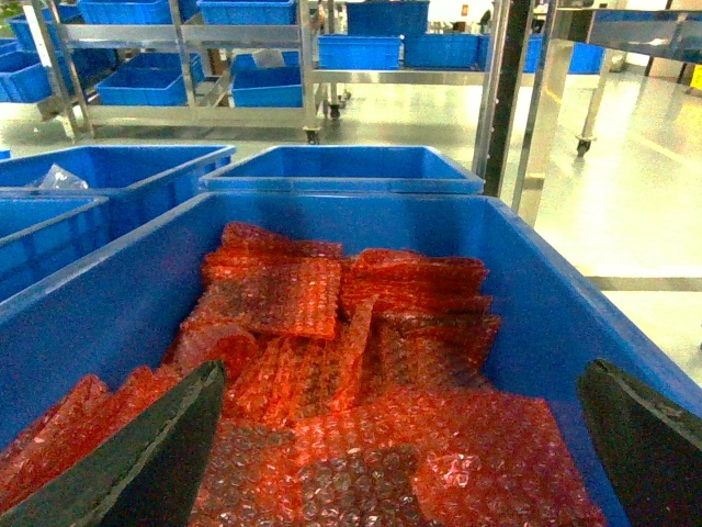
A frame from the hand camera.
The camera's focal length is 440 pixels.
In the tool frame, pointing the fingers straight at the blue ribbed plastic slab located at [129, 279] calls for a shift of 190 millimetres to the left and 107 millimetres down.
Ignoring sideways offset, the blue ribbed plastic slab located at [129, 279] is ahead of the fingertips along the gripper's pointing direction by 215 millimetres.
